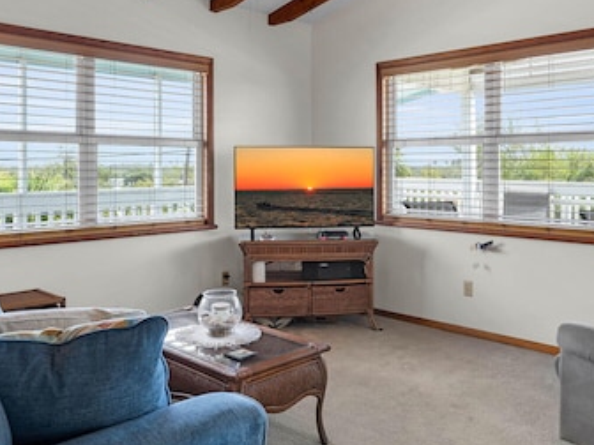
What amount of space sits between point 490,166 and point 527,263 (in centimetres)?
73

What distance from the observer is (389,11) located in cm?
486

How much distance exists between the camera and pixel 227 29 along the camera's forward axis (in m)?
4.92

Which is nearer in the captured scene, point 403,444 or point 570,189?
point 403,444

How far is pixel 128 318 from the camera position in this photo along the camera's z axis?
1425 mm

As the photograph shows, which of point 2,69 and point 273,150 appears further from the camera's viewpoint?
point 273,150

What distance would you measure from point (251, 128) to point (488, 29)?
6.49ft

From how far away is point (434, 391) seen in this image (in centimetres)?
351

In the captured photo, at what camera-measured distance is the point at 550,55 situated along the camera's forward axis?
4.07 meters

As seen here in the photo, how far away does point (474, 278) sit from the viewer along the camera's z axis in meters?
4.54

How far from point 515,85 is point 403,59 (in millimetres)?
910

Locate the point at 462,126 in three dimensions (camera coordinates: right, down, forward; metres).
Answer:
(1.21, -0.71, 4.62)

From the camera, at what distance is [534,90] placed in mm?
4187

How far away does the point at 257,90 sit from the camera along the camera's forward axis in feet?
16.9

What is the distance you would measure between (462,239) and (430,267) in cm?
35

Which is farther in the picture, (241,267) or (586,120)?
(241,267)

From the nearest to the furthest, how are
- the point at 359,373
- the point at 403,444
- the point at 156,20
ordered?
the point at 403,444, the point at 359,373, the point at 156,20

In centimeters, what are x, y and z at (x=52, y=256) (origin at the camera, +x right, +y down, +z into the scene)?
(-154, 21, 409)

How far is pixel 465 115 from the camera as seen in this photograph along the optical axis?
15.1ft

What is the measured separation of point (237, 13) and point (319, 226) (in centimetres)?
182

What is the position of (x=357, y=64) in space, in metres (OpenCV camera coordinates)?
(0.50, -1.30, 5.14)

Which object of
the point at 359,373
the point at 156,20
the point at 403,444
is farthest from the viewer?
the point at 156,20

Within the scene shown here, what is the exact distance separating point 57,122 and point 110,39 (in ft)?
2.19
